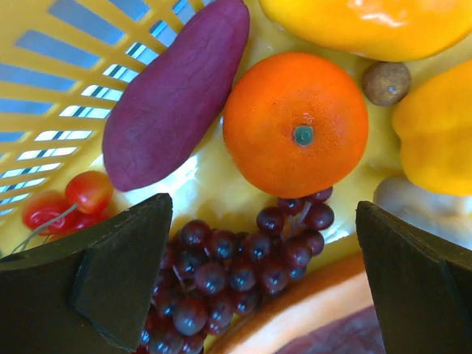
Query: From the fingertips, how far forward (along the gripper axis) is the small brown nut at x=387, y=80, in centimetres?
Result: It's 6.9 cm.
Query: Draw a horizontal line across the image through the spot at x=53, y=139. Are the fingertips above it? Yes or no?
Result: No.
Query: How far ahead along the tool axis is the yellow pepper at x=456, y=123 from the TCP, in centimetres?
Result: That'd be 2.9 cm.
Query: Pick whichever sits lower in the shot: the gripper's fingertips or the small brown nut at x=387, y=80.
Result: In the shot, the gripper's fingertips appear lower than the small brown nut at x=387, y=80.
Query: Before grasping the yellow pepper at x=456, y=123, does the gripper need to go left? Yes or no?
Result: no
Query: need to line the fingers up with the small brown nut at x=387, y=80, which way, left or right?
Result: right
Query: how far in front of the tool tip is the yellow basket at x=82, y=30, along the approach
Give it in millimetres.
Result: 27 mm.
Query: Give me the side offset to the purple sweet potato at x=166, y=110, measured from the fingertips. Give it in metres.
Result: Looks like 0.047 m to the left.
